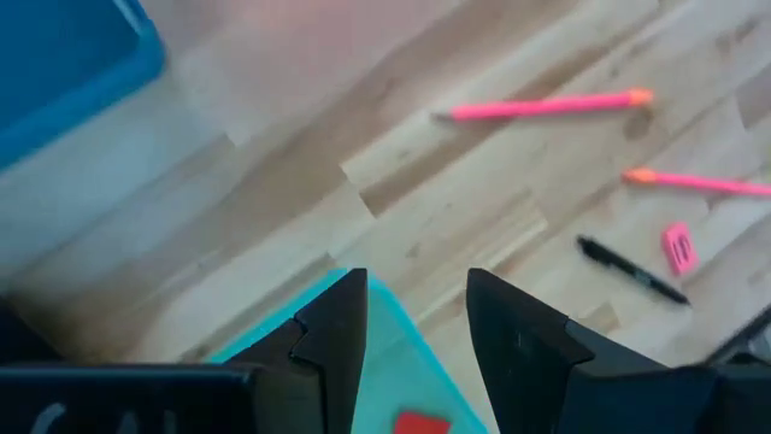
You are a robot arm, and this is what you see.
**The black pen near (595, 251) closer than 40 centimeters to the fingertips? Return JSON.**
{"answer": true}

